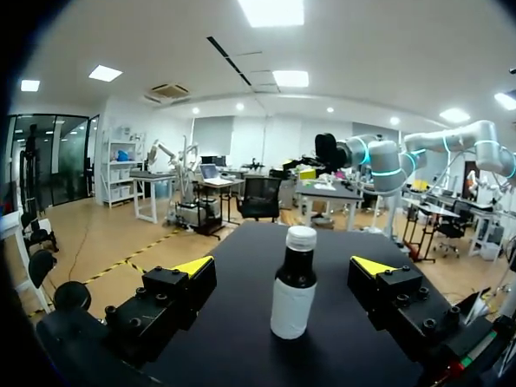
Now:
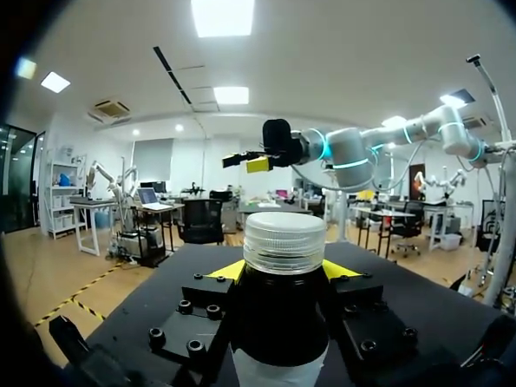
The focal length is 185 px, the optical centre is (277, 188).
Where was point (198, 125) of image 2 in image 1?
[258, 104]
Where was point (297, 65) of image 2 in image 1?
[354, 53]
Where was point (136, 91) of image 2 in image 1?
[194, 75]
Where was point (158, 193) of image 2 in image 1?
[218, 166]
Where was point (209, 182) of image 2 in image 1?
[269, 157]
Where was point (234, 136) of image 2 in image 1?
[295, 115]
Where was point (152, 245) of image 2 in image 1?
[210, 215]
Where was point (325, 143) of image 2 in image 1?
[367, 151]
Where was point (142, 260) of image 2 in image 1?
[199, 229]
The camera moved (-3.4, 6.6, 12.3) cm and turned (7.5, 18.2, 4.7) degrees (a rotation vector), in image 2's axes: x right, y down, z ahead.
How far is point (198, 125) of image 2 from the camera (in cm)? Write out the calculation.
Match in image 1: (258, 104)
Lens distortion: too large to triangulate
Estimated depth ≈ 329.8 cm
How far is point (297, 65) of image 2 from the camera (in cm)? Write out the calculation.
Match in image 1: (354, 53)
Lens distortion: too large to triangulate
Estimated depth ≈ 177.8 cm
